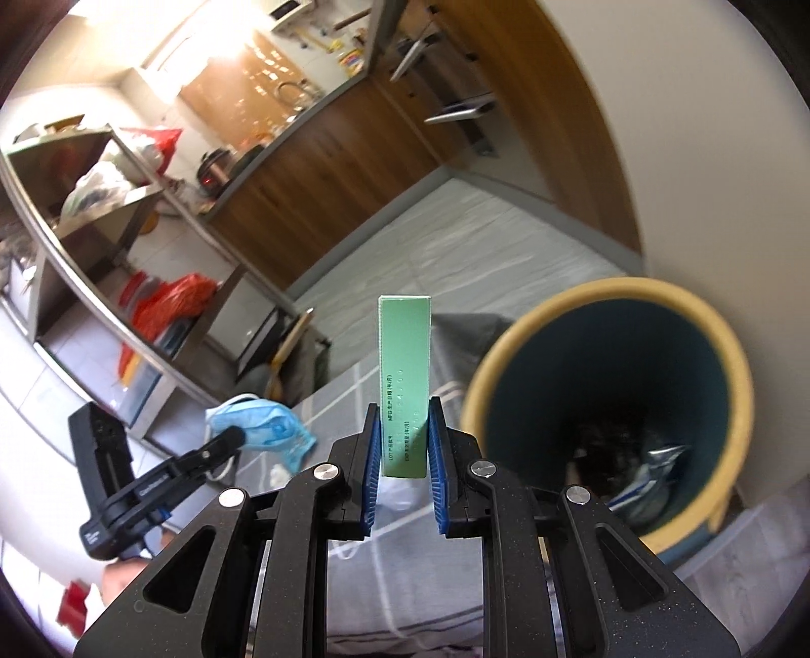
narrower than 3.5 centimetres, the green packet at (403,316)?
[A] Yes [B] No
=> [A]
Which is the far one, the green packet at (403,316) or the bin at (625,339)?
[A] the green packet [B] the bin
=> [B]
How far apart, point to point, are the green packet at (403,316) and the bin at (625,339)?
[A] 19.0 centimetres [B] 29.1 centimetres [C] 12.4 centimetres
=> [B]
